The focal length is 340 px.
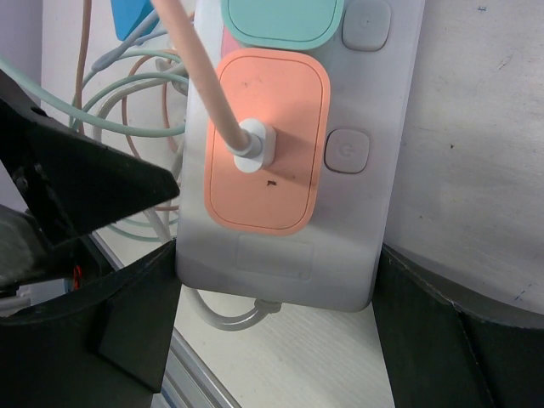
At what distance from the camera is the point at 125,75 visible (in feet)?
1.040

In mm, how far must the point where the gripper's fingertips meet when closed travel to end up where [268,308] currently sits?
27

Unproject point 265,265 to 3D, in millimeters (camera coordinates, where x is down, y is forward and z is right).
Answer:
(21, 127, -5)

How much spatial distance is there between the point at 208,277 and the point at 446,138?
106mm

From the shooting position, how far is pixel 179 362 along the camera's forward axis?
0.278 metres

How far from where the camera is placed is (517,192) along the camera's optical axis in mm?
113

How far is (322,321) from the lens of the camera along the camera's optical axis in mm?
175

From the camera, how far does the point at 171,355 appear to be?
28.7 cm

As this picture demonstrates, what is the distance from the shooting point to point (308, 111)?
0.098 m

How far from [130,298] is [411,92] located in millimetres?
128

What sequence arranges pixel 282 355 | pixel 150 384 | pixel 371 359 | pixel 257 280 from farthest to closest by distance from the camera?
pixel 282 355 → pixel 371 359 → pixel 257 280 → pixel 150 384

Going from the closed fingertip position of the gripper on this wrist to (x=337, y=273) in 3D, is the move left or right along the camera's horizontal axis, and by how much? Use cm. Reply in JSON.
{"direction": "right", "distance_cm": 2.3}

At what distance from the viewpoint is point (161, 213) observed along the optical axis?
10.17 inches

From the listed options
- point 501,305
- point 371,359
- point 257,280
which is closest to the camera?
point 501,305

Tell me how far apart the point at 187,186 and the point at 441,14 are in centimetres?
11.7

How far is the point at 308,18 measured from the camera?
9.7cm

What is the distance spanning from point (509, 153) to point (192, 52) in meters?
0.108

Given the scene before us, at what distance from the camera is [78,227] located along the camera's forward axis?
0.163m

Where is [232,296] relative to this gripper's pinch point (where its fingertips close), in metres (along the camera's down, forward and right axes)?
(0.041, 0.077, -0.030)

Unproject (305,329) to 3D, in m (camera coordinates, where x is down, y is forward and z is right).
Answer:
(0.066, 0.184, 0.015)

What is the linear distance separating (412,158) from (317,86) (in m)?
0.061

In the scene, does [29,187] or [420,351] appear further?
[29,187]

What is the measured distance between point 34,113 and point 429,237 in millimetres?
189

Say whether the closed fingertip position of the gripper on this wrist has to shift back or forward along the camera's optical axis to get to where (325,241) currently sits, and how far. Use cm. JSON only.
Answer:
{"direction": "back", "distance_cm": 2.6}

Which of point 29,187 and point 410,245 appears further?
point 29,187

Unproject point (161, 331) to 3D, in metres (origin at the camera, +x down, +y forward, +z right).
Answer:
(0.043, 0.119, -0.042)

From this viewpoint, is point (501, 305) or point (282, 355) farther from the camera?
point (282, 355)
